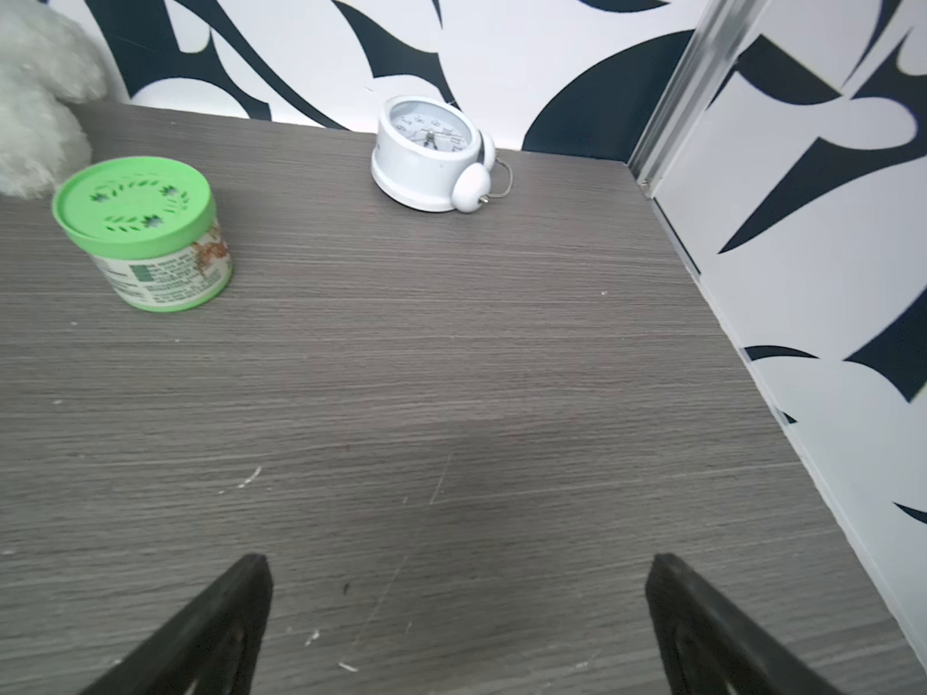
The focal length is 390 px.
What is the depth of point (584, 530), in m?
0.209
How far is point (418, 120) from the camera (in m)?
0.338
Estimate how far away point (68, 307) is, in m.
0.225
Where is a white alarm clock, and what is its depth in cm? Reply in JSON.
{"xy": [426, 167], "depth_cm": 30.7}
